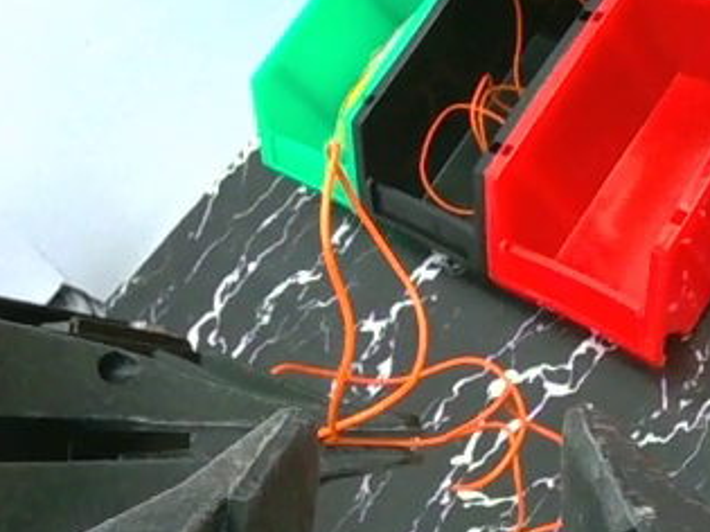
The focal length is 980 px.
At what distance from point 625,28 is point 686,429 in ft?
0.720

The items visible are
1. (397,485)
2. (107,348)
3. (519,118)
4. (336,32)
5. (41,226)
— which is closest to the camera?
(107,348)

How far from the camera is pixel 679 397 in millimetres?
472

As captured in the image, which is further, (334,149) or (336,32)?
(336,32)

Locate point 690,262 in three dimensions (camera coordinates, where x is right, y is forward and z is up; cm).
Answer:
(15.9, 44.6, 0.2)

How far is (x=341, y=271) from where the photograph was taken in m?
0.670

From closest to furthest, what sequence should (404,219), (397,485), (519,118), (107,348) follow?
(107,348), (519,118), (397,485), (404,219)

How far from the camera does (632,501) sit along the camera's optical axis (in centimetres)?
9.8

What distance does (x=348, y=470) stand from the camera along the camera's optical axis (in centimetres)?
26.0

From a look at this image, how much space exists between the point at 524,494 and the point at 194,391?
296mm

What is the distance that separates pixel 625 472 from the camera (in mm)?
108

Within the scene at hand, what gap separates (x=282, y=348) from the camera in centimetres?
66.8

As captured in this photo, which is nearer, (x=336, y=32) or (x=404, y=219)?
(x=404, y=219)

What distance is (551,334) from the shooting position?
1.765ft

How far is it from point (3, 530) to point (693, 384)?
13.76 inches

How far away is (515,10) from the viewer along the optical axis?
63.0 cm

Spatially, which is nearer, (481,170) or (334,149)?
(481,170)

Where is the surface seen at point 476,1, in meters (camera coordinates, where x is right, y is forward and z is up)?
(0.077, 0.614, 0.165)

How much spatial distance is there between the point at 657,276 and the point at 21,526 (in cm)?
30.6

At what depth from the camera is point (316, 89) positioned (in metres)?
0.715

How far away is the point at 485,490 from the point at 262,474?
1.381ft

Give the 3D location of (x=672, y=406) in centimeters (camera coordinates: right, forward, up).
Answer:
(15.9, 47.2, -7.0)

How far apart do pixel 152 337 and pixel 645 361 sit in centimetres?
29.1
